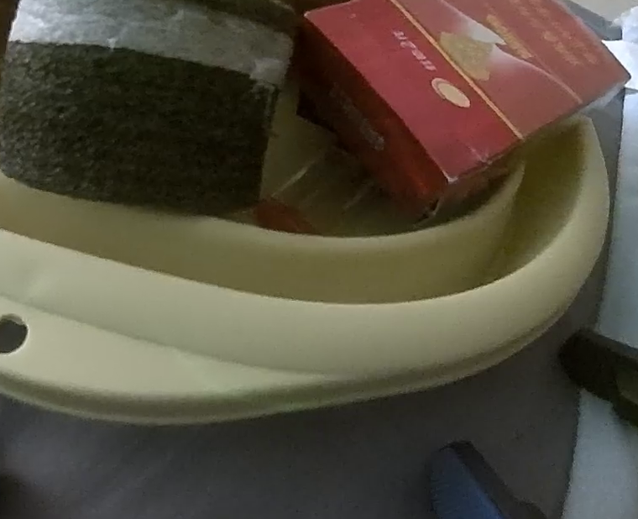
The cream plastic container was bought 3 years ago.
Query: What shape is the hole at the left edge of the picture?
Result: The hole is rounded, like an oval.
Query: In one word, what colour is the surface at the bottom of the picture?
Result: Grey
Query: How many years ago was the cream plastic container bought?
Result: It was bought 3 years ago.
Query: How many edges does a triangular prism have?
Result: A triangular prism has nine edges.
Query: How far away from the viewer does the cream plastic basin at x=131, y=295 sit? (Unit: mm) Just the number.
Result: 69
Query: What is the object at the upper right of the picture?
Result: A red box
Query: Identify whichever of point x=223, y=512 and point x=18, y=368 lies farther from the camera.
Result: point x=223, y=512
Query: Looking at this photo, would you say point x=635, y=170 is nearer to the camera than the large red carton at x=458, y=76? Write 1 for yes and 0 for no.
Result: 0
